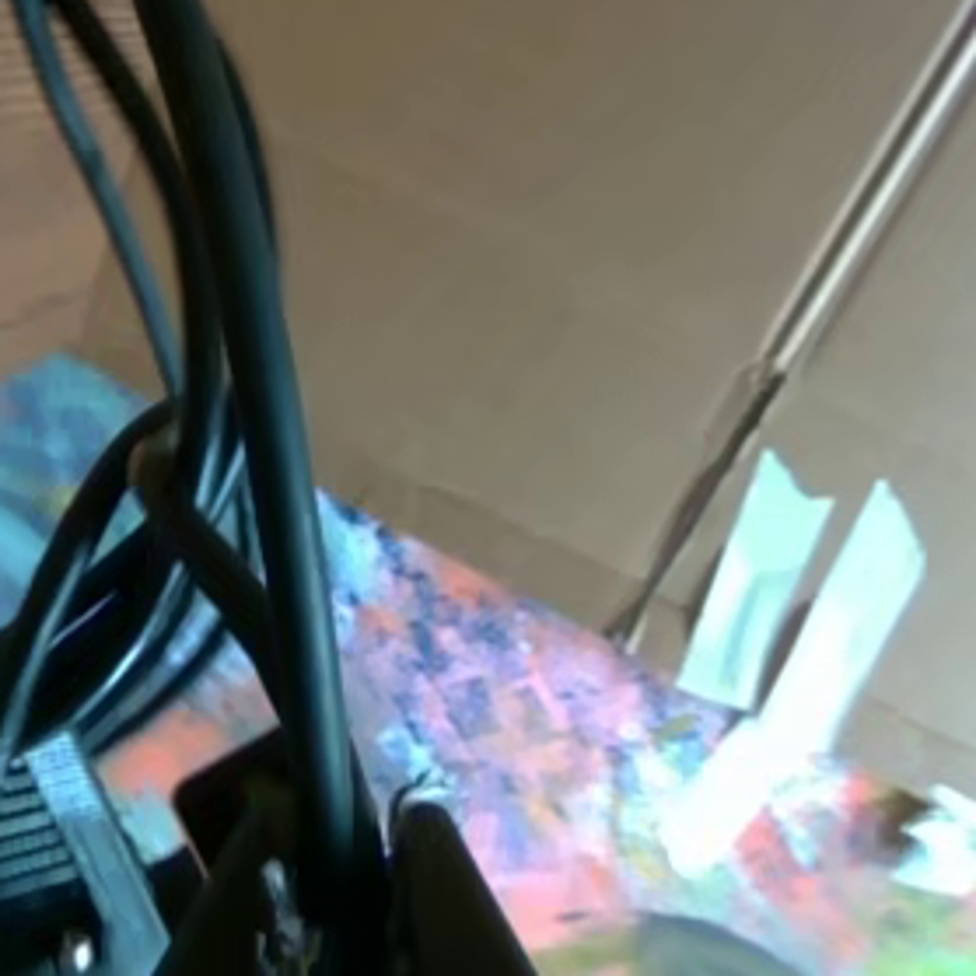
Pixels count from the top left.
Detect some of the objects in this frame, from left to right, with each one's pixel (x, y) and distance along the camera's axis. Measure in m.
- white tape strip: [778, 529]; 0.729 m
- white tape strip: [872, 578]; 0.721 m

